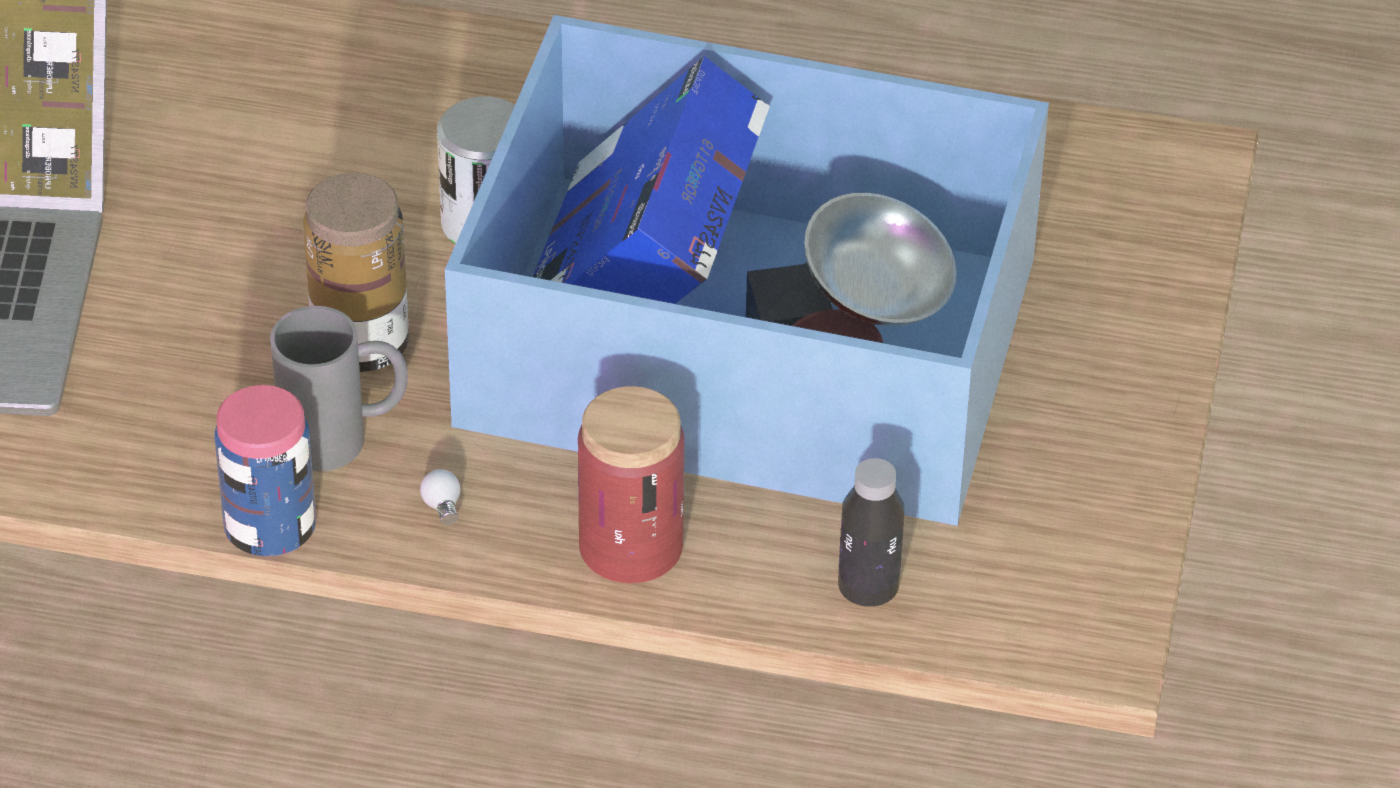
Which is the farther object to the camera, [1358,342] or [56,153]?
[1358,342]

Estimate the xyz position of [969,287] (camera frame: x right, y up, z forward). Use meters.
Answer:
(0.216, 0.085, 3.315)

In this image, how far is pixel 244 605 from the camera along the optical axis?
159.94 inches

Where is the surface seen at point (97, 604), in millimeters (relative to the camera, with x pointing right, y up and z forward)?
(-591, -207, 4061)

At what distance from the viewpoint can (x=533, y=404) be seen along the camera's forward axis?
3163mm

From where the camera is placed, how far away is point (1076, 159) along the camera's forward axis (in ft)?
11.240

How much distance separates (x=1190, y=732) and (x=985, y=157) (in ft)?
2.958

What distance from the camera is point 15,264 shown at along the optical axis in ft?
10.842

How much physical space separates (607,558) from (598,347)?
6.28 inches

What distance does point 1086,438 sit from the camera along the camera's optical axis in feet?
10.514

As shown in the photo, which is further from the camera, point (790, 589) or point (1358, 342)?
point (1358, 342)

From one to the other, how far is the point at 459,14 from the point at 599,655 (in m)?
0.760

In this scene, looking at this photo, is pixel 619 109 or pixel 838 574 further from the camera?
pixel 619 109

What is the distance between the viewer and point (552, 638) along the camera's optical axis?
13.248 ft

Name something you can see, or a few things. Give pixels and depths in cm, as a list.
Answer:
- mug (330, 379): 310.2 cm
- jar (359, 258): 314.8 cm

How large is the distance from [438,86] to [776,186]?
325 mm

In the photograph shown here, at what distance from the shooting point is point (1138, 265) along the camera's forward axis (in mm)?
3339

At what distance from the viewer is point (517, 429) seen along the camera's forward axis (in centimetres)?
318.7
